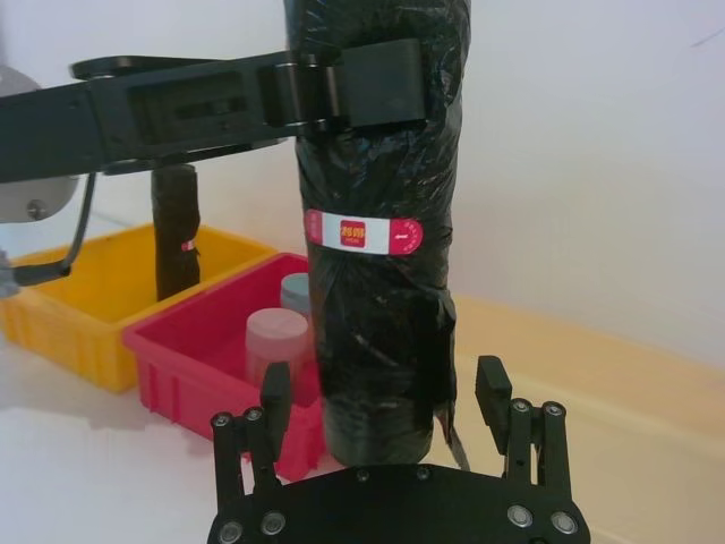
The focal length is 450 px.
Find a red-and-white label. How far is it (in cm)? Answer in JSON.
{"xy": [358, 235], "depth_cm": 12.5}
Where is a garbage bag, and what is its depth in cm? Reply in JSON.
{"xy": [376, 184], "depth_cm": 11.9}
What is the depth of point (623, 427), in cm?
44.0
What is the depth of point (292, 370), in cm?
36.9
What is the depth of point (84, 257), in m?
0.49
